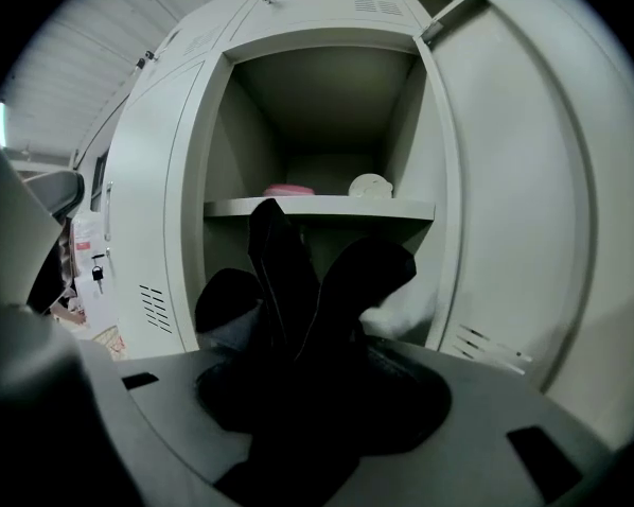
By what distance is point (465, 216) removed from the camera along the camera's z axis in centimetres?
10.0

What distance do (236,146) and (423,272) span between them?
0.33m

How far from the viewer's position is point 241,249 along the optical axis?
0.897 feet

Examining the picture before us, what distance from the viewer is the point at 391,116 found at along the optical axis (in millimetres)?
268

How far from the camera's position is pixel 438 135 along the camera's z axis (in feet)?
0.42

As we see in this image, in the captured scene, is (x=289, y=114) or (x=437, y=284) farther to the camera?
(x=289, y=114)

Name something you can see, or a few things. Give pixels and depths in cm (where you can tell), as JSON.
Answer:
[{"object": "shelf", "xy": [321, 208], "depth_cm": 16.5}, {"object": "black umbrella", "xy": [284, 274]}]

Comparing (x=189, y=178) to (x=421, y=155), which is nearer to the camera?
(x=189, y=178)

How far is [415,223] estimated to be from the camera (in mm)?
196

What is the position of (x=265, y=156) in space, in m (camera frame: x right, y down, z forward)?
(-0.121, -0.225, 0.333)

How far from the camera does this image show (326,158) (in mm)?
502

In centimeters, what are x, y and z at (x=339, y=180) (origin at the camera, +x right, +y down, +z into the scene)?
(7.5, -24.2, 50.3)

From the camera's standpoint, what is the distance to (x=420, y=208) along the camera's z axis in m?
0.15

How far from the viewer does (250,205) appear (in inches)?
6.90

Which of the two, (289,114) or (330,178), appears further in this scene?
(330,178)

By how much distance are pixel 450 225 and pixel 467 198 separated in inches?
1.14

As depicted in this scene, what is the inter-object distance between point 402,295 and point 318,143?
480mm

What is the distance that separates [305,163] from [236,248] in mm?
403
